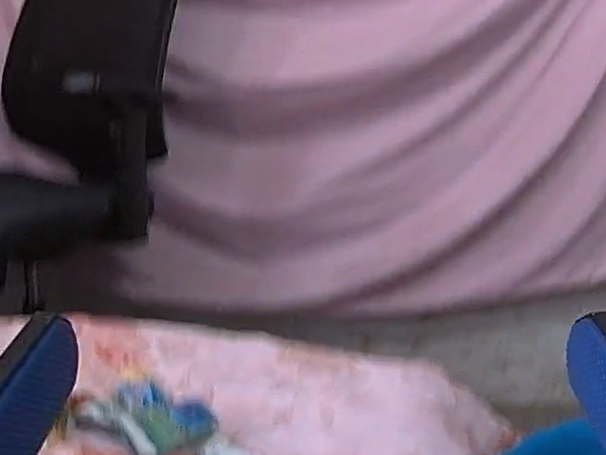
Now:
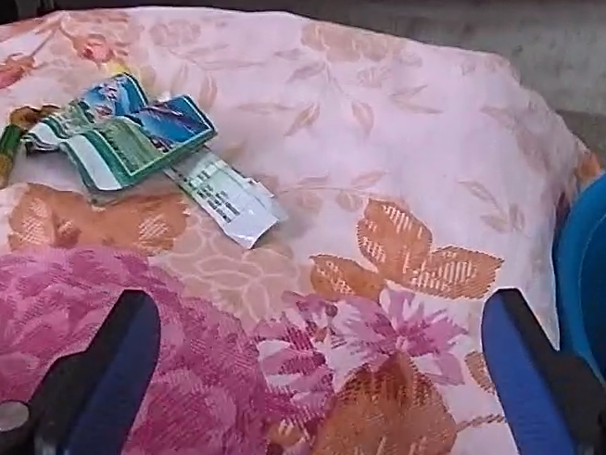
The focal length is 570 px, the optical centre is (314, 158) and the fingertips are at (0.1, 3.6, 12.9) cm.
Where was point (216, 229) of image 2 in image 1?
out of view
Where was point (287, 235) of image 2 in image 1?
out of view
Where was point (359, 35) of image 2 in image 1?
[321, 356]
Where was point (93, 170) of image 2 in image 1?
[134, 442]
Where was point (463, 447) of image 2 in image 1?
out of view
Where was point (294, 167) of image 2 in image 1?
[277, 449]
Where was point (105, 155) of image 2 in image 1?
[141, 432]
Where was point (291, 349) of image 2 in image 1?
out of view
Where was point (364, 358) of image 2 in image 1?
out of view
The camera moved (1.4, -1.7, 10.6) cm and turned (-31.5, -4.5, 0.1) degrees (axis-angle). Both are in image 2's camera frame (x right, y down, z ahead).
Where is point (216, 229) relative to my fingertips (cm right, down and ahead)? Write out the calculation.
Match in image 1: out of view, so can't triangulate
Estimated depth ≈ 20.8 cm
Right of the camera = (x − centre x) × depth / focal length = (216 − 314) × 20.8 / 570 = -3.6 cm
Down from the camera = (y − centre y) × depth / focal length = (229 − 158) × 20.8 / 570 = 2.6 cm
Offset = (right, down, depth) − fingertips = (-3.6, 2.6, 20.8) − (0.1, 3.6, 12.9) = (-3.7, -1.0, 7.9) cm
Between the fingers? no
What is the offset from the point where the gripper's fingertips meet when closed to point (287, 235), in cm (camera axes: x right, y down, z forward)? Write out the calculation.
Match in image 1: out of view, so can't triangulate
Estimated depth ≈ 20.7 cm
Right of the camera = (x − centre x) × depth / focal length = (287 − 314) × 20.7 / 570 = -1.0 cm
Down from the camera = (y − centre y) × depth / focal length = (235 − 158) × 20.7 / 570 = 2.8 cm
Offset = (right, down, depth) − fingertips = (-1.0, 2.8, 20.7) − (0.1, 3.6, 12.9) = (-1.1, -0.8, 7.8) cm
Between the fingers? no
